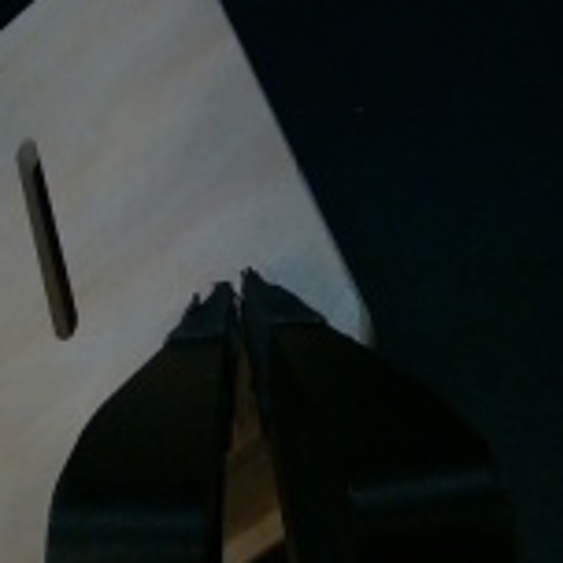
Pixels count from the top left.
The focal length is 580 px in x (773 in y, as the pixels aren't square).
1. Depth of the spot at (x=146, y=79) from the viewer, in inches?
6.7 inches.
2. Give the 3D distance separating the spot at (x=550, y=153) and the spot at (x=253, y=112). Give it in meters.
0.132 meters.
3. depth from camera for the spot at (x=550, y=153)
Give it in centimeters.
23.3 centimeters.
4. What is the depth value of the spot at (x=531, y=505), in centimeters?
20.5 centimeters.
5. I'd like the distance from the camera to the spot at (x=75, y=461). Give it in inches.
3.0 inches.
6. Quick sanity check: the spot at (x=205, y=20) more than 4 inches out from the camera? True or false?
True.
